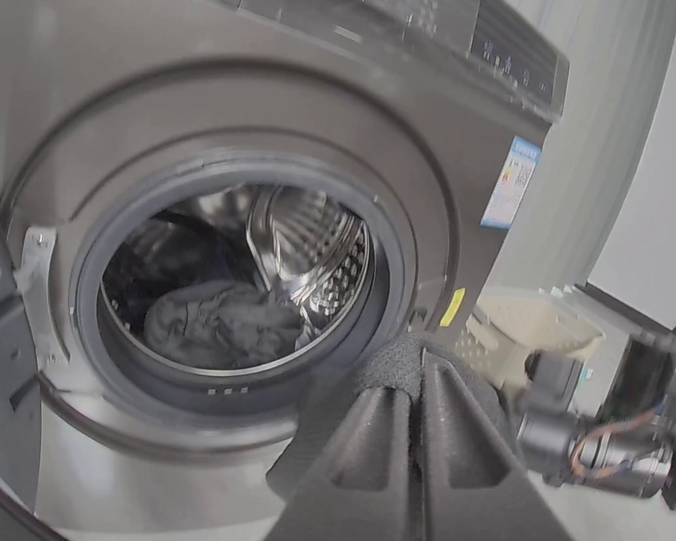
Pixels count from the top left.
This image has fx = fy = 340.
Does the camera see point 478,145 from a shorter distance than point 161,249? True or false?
True.
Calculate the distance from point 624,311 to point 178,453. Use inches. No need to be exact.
103 in.
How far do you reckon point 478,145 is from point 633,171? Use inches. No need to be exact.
96 in.
